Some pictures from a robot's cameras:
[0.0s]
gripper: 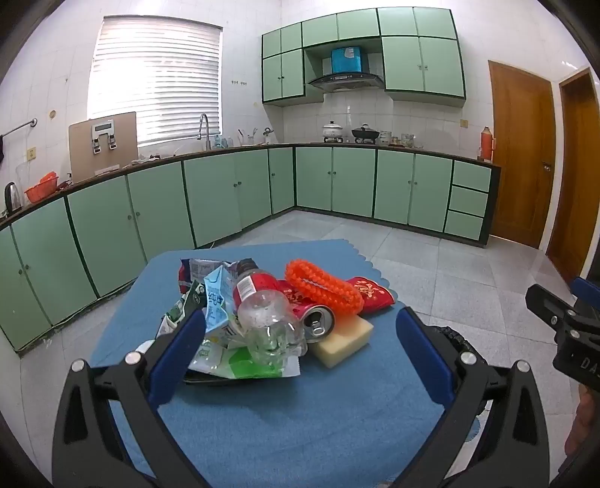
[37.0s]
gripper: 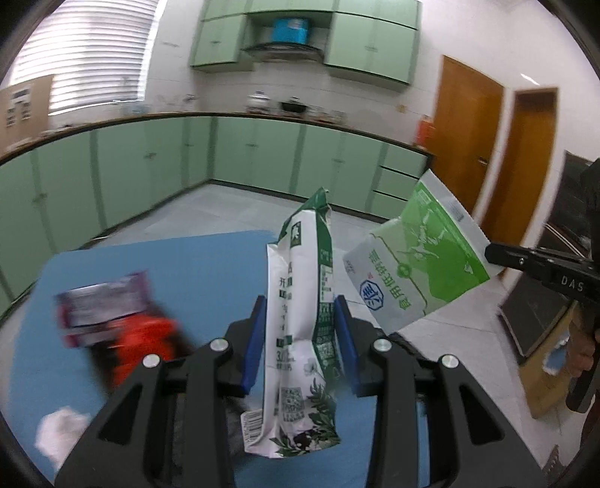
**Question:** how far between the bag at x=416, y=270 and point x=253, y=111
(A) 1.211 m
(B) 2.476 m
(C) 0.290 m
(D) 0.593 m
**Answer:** B

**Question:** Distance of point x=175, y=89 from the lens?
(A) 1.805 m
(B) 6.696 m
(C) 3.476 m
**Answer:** A

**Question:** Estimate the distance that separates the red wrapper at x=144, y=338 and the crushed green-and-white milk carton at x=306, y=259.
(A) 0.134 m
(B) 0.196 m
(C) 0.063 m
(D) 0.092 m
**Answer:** B

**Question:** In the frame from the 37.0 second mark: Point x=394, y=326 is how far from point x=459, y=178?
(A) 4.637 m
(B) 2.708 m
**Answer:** B

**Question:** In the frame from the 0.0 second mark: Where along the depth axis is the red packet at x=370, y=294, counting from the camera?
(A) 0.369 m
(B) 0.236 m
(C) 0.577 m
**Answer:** A

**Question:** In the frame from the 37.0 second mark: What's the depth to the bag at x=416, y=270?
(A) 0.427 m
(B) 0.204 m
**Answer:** B

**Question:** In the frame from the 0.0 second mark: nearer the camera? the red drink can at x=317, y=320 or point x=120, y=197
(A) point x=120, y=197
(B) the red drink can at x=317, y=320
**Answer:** B

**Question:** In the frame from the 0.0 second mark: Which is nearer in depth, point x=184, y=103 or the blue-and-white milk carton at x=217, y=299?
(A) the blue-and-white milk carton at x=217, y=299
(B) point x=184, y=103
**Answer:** A

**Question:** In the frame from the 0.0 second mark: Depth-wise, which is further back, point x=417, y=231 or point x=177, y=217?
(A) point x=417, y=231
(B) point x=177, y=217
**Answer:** A

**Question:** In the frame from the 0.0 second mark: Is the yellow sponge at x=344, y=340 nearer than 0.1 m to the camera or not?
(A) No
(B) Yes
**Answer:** A

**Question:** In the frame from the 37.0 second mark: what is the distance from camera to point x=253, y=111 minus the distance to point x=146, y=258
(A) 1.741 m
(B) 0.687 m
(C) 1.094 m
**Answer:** A

